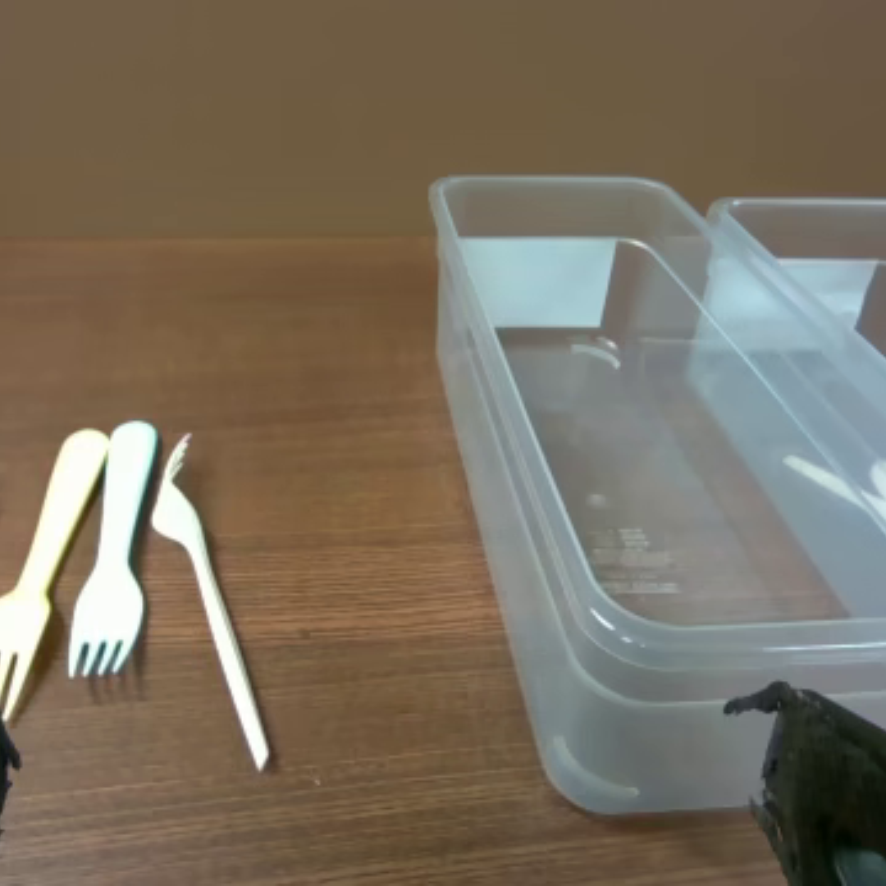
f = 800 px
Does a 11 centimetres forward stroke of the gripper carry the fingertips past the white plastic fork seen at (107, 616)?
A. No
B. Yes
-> A
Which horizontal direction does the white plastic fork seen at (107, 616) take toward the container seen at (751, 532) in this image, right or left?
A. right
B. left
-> A
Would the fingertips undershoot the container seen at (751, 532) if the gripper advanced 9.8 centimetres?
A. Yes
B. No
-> A
